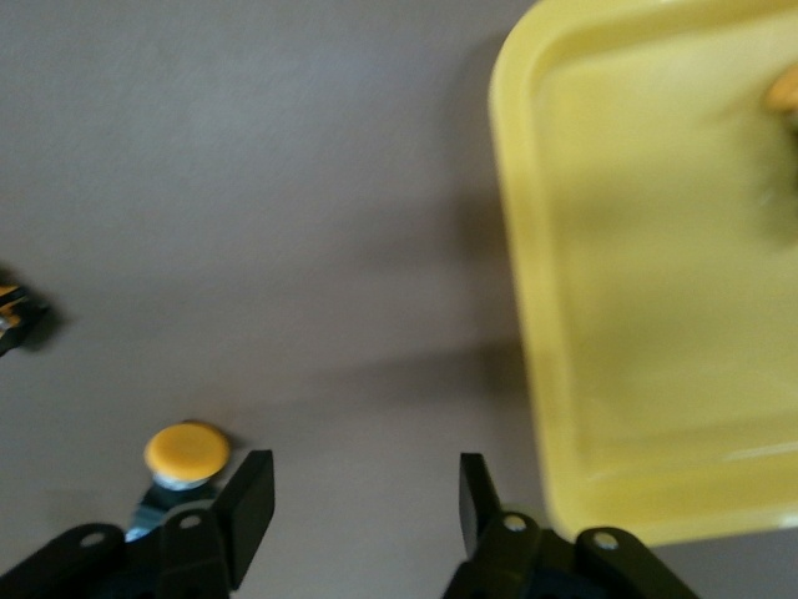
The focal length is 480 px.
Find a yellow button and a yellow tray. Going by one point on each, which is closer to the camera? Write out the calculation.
Yellow button: at (190, 449), depth ≈ 24.9 cm
Yellow tray: at (650, 171), depth ≈ 22.4 cm
Comparison: 22.4 < 24.9
Closer to the camera: yellow tray
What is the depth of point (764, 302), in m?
0.241
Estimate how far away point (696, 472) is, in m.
0.266
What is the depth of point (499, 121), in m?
0.191
